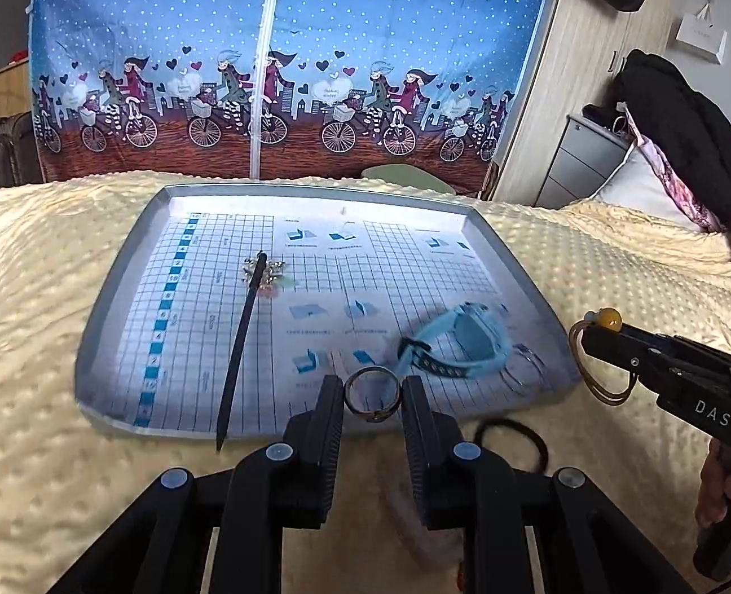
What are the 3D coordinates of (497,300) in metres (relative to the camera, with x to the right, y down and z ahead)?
(0.131, 0.003, 0.327)

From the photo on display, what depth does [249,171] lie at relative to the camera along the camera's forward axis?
0.909 m

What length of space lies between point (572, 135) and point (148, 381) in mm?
1375

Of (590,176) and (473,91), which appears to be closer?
(473,91)

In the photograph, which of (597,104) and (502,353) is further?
(597,104)

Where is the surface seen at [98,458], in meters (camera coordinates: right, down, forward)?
(-0.150, 0.090, 0.136)

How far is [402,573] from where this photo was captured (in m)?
0.138

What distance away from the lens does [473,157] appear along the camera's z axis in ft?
3.452

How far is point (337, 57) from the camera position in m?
0.711

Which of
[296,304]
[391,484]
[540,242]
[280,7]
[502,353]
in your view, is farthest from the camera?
[280,7]

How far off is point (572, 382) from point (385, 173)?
83.4cm

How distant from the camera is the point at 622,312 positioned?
31.7 centimetres

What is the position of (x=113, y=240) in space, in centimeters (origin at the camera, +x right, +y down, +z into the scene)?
(-23.9, -5.4, 26.3)

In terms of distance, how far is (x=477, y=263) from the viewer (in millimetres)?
367

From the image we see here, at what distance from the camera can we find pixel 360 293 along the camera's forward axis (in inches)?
11.41

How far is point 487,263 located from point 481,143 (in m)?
0.848

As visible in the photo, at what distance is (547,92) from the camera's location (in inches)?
36.95

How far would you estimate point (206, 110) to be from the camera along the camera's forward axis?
2.422 ft

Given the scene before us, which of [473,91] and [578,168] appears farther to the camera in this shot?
[578,168]

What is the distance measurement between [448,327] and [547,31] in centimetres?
116.9

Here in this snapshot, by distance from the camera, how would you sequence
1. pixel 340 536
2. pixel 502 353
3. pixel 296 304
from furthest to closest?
pixel 296 304, pixel 502 353, pixel 340 536

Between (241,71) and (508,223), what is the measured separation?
718mm

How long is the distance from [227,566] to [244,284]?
243 millimetres
